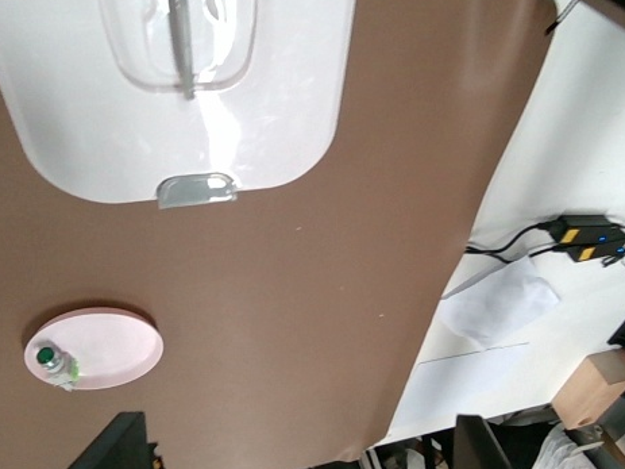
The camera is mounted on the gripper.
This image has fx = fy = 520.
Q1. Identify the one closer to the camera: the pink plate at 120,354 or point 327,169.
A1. point 327,169

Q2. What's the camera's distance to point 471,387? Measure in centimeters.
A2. 128.0 centimeters

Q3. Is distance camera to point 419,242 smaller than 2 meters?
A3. yes

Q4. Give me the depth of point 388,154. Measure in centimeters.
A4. 67.1 centimeters

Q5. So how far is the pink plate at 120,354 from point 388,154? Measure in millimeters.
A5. 493 millimeters

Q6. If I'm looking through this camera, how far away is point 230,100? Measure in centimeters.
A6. 39.6 centimeters

